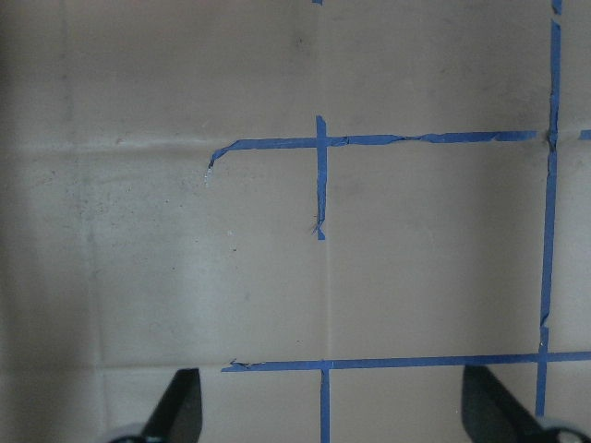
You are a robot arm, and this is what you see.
- how far between the spot at x=491, y=216 and the spot at x=54, y=53
Report lengths in centimetres. Tell me briefly.
- About 47.9 cm apart.
- What distance separates the spot at x=503, y=314 from the camera in centimetres? Answer in a sentence.
- I'd say 46.7 cm.
- What's the distance to the spot at x=365, y=351 from the camera position in centimetres? Tell me briefly.
- 47.2 cm.
- Judge whether the spot at x=458, y=421 lies more than 20 cm away from the camera. Return a boolean.
- True
